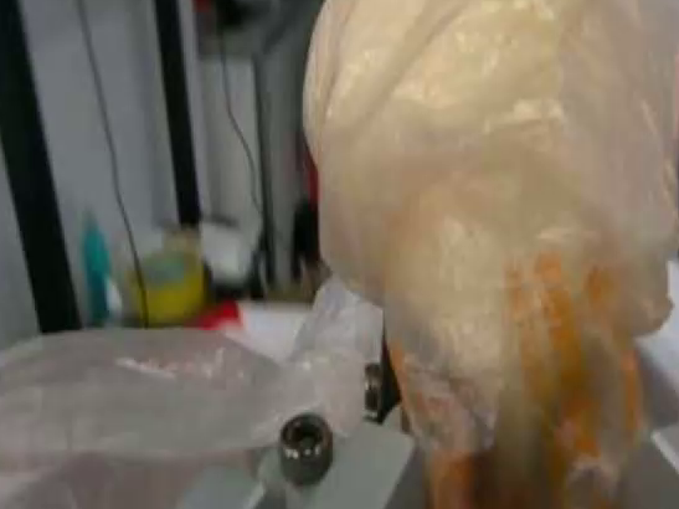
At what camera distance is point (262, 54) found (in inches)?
73.45

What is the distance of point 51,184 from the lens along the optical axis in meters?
0.929

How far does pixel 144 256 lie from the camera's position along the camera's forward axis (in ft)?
3.843

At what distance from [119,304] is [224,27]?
99.2cm

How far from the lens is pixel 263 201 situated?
1.996 metres

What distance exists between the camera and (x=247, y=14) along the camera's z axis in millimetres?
2021

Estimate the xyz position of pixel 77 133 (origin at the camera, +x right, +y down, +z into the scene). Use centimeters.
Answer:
(-45.2, -15.9, 113.7)

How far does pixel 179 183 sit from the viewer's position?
147.3 centimetres

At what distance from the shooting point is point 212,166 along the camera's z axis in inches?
74.34

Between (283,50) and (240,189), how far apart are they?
40.4 cm

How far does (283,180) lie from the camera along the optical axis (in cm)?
218.8

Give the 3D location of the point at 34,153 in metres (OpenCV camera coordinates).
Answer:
(-0.411, -0.103, 0.893)

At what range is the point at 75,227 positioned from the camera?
112.9cm

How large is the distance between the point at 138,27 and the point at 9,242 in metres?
0.477

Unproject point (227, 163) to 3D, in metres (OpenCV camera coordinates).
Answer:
(-0.328, -0.206, 1.903)
